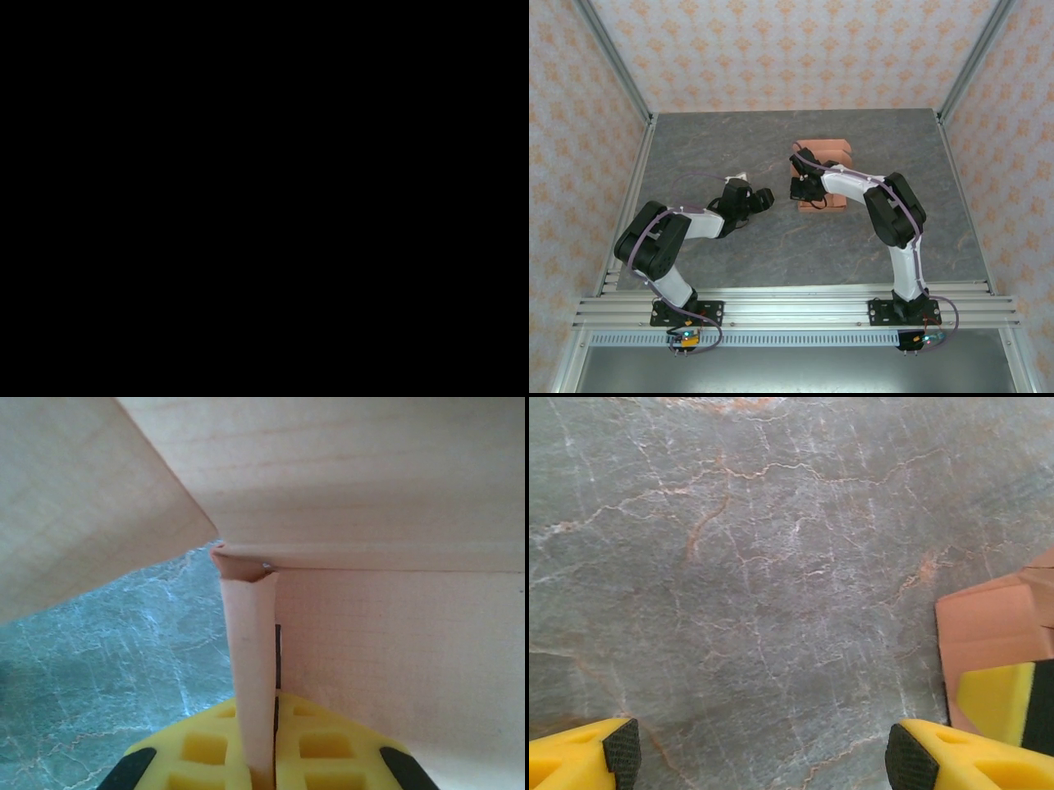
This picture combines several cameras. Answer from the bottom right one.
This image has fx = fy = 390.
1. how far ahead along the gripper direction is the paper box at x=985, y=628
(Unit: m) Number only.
0.074
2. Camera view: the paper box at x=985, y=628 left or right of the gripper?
right
